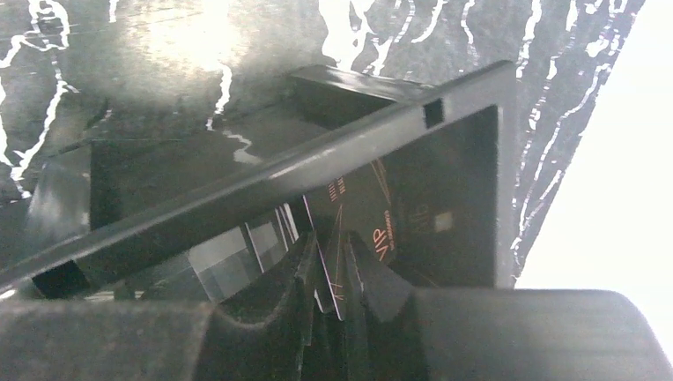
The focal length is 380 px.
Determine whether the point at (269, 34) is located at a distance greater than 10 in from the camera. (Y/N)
N

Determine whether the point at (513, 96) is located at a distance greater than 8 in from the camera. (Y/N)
N

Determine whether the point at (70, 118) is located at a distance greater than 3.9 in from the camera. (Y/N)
Y

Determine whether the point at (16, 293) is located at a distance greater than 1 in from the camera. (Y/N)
Y

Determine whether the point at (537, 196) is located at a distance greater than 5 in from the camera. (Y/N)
Y

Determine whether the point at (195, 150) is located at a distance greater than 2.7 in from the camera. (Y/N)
Y

